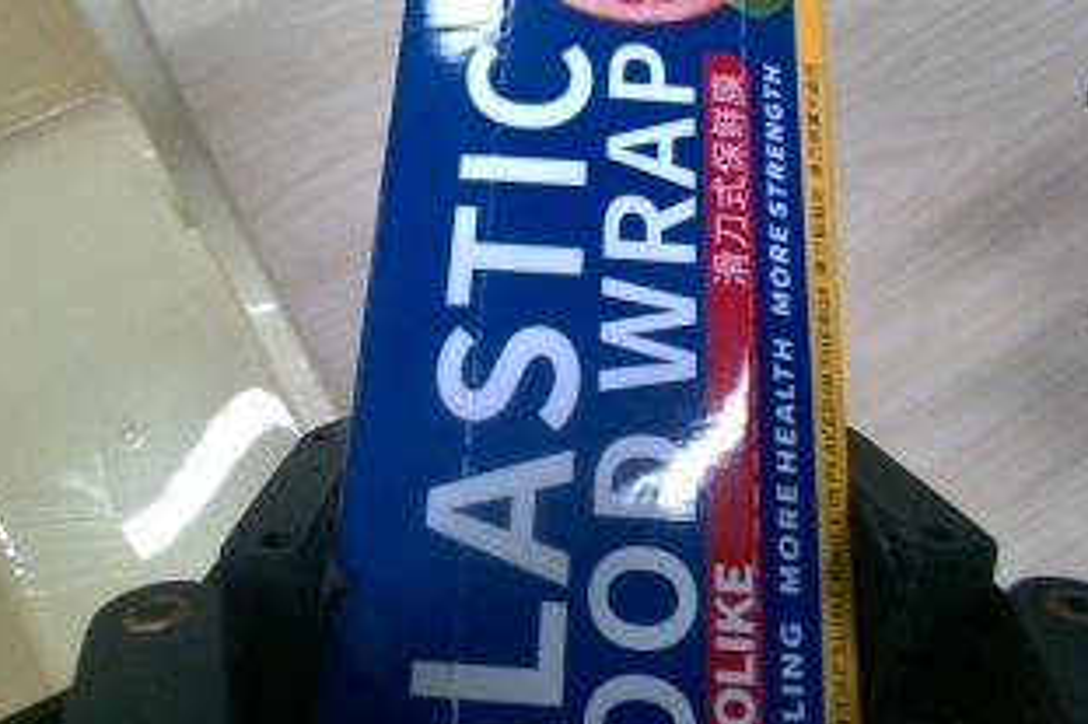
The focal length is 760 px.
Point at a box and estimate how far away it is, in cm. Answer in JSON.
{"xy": [589, 676], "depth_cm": 7.6}
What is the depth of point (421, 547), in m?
0.080
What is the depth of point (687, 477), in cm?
8.2
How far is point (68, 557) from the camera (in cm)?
31.0
